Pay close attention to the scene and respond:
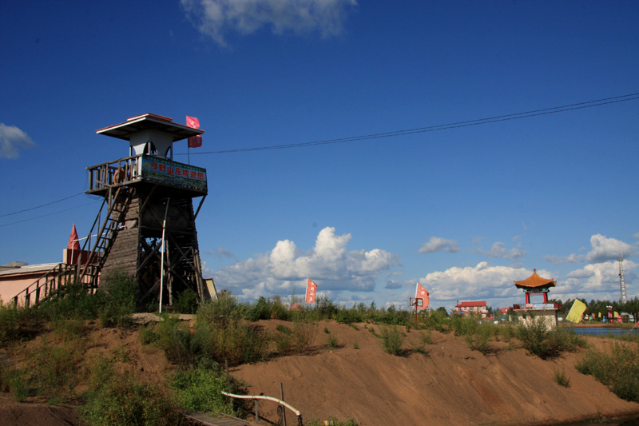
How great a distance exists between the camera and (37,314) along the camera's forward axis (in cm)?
1925

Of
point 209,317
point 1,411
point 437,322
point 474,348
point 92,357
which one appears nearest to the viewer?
point 1,411

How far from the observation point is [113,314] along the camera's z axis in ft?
65.5

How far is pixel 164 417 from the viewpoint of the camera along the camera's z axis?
41.4 feet

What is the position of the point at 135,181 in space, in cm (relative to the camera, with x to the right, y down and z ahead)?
(-884, -153, 2452)

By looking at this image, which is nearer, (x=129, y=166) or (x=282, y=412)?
(x=282, y=412)

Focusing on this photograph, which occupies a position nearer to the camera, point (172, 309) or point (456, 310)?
point (172, 309)

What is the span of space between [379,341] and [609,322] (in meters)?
72.0

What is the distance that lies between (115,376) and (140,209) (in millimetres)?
11728

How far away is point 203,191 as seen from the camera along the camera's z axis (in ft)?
89.0

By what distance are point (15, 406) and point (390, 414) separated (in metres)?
10.7

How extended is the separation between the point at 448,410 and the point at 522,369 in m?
7.27

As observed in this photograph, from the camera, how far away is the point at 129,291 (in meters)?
22.9

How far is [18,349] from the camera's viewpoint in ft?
54.7

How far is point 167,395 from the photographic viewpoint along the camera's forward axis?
44.2ft

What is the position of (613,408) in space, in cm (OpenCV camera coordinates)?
(1264, 842, 2198)

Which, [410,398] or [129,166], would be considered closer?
[410,398]

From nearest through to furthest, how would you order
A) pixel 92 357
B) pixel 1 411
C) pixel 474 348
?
pixel 1 411 < pixel 92 357 < pixel 474 348

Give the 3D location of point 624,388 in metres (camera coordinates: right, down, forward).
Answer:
(13.58, 7.83, 22.77)

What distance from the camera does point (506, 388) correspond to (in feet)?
70.1

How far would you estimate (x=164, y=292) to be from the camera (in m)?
26.2

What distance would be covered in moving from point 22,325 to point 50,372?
466cm

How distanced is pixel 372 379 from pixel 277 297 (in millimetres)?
7923
